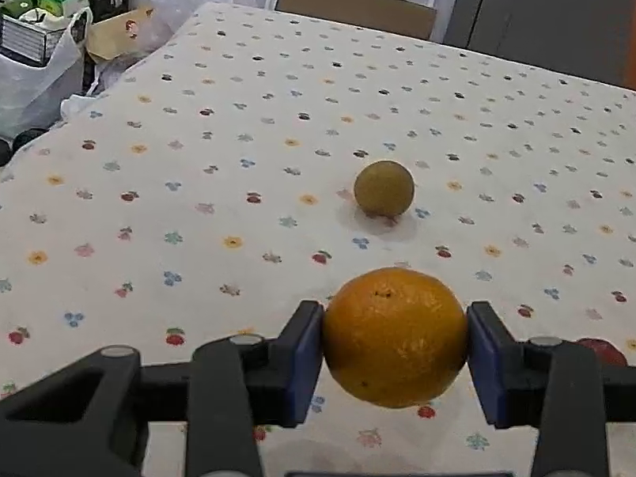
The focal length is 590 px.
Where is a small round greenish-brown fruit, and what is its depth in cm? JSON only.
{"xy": [384, 184], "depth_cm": 27.0}
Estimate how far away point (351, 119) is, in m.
0.353
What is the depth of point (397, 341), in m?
0.132
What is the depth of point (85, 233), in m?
0.216
